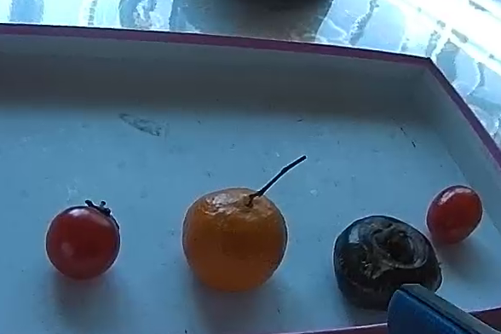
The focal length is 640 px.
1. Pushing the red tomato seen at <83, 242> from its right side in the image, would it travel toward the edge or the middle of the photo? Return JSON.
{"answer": "the edge"}
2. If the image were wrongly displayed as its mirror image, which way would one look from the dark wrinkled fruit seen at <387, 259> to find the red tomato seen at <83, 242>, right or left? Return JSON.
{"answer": "right"}
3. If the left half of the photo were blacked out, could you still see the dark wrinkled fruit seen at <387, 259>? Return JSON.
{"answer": "yes"}
